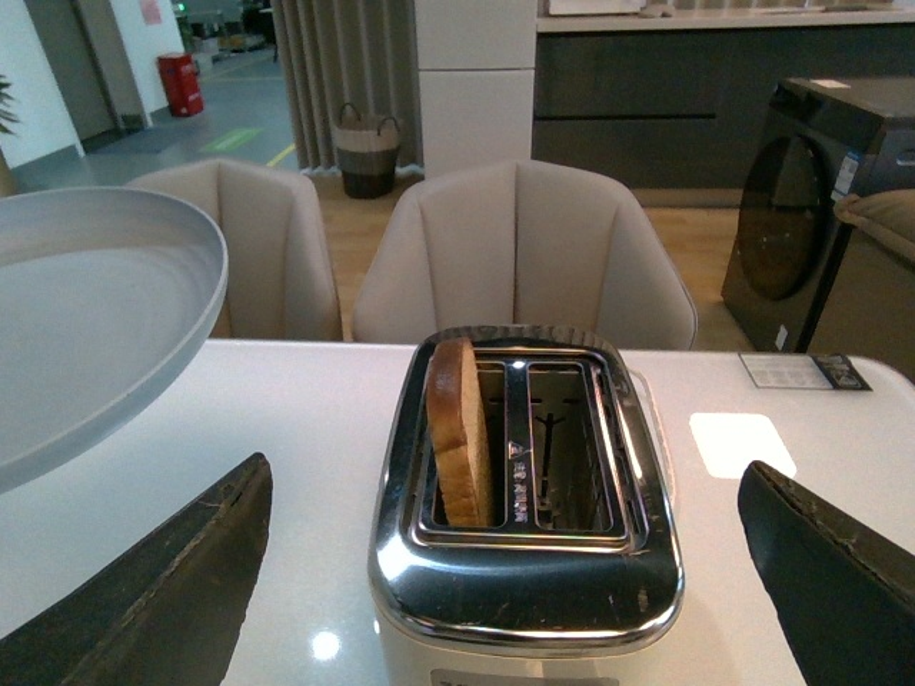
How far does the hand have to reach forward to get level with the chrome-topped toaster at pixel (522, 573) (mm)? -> The chrome-topped toaster at pixel (522, 573) is 93 mm ahead.
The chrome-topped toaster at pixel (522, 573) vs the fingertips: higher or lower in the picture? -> In the picture, the chrome-topped toaster at pixel (522, 573) appears lower than the fingertips.
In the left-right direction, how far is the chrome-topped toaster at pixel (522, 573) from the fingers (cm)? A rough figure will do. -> It's 2 cm right.
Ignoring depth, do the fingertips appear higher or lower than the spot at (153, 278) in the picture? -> In the picture, the fingertips appear lower than the spot at (153, 278).
